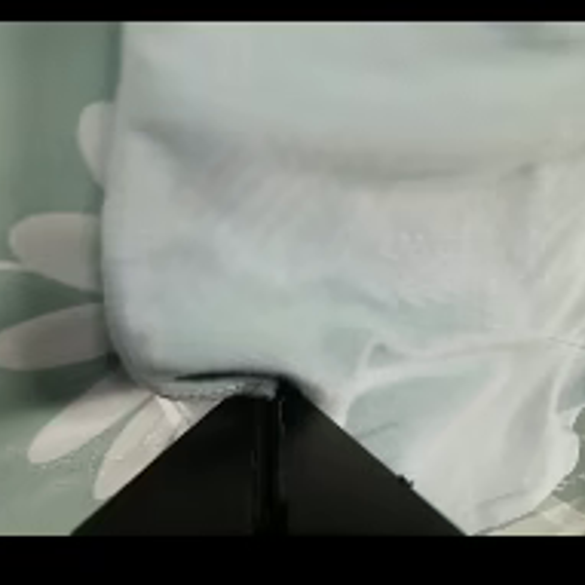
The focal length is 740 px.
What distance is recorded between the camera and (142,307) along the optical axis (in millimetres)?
131

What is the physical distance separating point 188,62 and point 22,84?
0.080 feet

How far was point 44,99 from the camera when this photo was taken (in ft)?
0.339

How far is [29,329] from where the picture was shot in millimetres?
123

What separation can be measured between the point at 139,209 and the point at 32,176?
1.9 cm

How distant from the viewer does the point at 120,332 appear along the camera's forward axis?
131 millimetres

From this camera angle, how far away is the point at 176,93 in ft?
0.368

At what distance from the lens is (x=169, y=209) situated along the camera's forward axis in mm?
125

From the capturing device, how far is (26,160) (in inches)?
4.21

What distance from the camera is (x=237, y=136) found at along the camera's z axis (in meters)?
0.123

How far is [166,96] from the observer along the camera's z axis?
0.366 feet

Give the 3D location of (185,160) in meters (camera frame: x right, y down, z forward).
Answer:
(-0.018, -0.022, 0.121)

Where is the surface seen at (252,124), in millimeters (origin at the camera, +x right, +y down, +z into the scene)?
(-7, -28, 123)

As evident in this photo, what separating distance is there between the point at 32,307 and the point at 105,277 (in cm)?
1.3

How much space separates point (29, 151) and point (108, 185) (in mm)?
14

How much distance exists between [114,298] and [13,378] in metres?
0.022

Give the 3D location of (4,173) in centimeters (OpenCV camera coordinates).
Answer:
(-4.2, -1.7, 10.6)

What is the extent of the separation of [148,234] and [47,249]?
0.66 inches
